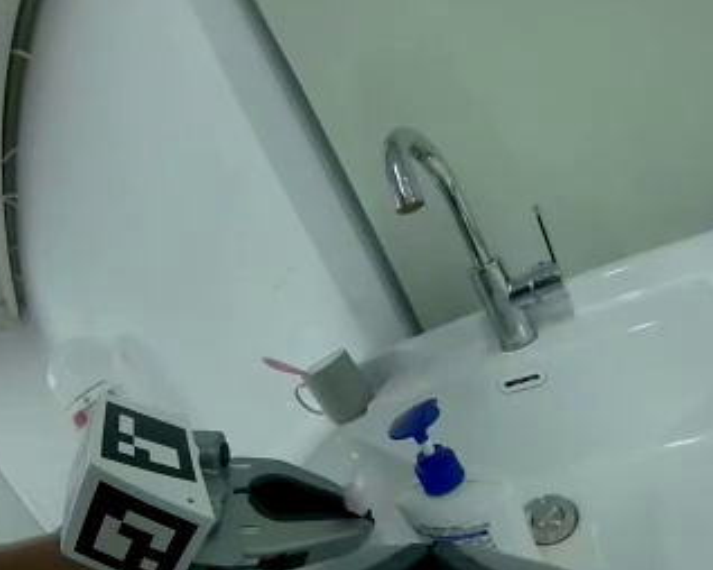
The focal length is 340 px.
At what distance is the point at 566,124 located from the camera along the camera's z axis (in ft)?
1.41

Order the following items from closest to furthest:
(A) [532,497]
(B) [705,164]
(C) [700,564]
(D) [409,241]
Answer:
(C) [700,564] → (A) [532,497] → (B) [705,164] → (D) [409,241]

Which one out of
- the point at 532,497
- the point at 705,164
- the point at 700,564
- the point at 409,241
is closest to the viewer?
the point at 700,564

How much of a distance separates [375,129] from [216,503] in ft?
1.96

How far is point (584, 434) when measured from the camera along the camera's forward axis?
0.28 metres

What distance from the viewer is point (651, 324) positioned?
263 millimetres

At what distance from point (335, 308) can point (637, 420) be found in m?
0.47

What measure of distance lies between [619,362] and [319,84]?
67.4 centimetres

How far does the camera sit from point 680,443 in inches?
8.27

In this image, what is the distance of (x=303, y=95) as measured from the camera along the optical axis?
694 mm

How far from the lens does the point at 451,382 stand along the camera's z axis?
390 mm

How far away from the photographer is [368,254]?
2.145 feet

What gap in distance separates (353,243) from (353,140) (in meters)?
0.19

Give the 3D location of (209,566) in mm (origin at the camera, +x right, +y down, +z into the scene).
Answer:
(-97, 157, 155)

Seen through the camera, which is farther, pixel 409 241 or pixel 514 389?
pixel 409 241

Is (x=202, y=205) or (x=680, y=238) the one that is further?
(x=202, y=205)

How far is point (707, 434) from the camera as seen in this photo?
0.636 feet

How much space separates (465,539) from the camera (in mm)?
167

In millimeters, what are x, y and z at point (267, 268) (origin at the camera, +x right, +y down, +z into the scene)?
(-162, -33, 642)

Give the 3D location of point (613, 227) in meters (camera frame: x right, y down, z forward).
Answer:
(0.366, -0.104, 0.421)

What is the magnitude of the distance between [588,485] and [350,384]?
347 millimetres

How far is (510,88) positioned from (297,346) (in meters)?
0.56

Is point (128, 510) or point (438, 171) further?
point (438, 171)
